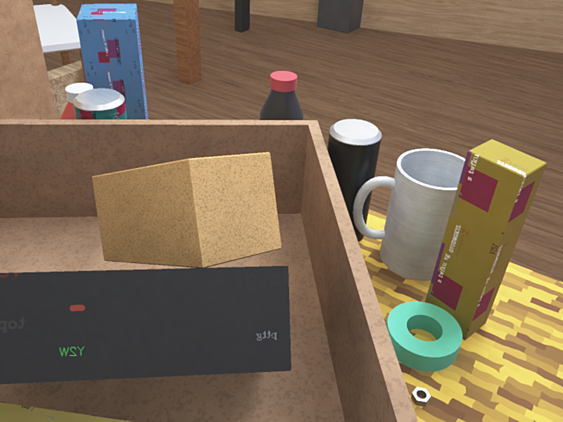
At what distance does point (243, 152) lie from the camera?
591 millimetres

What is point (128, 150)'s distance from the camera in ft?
1.889

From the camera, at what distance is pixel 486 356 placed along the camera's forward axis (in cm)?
48.4

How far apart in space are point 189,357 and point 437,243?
310 mm

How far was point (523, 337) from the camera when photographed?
0.504 metres

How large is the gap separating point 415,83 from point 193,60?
3.568 ft

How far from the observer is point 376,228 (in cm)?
63.4

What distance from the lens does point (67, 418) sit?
1.093ft

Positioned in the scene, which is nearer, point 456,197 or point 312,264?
point 456,197

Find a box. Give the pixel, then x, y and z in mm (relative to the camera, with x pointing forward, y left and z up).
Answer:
[188, 211], at (353, 61, 0)

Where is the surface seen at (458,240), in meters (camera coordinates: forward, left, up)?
(0.462, -0.152, -0.025)

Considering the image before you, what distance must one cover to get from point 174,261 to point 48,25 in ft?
5.184

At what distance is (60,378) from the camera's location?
30.1cm

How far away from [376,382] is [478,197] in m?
0.184

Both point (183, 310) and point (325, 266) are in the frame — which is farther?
point (325, 266)

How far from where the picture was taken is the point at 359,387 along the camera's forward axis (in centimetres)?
37.0

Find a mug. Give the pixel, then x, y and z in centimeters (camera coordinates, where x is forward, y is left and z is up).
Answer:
(414, 210), at (52.0, -12.8, 0.0)

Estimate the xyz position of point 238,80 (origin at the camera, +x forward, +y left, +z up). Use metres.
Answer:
(2.592, 0.205, 0.628)

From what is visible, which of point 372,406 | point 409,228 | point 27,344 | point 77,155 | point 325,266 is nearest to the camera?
point 27,344
